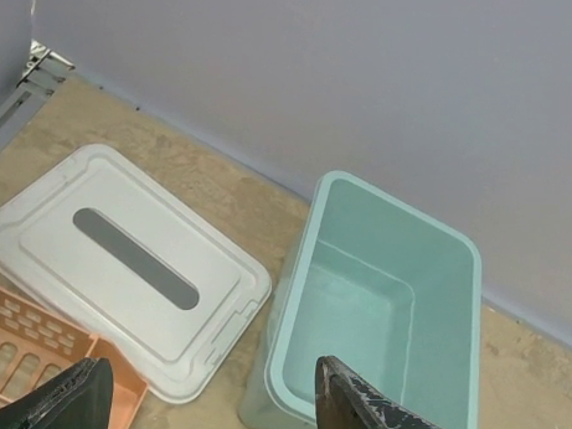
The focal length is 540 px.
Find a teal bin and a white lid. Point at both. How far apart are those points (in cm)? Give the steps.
Teal bin: at (376, 298), depth ≈ 71.1 cm
White lid: at (94, 239), depth ≈ 59.1 cm
Difference in the image plane ≈ 35.0 cm
Depth difference = 71.1 − 59.1 = 12.0 cm
Total distance = √(difference in the image plane² + depth difference²) = √(35.0² + 12.0²) = 37.0 cm
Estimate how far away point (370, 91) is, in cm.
61.2
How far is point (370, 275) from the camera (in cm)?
70.0
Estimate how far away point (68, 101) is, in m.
0.689
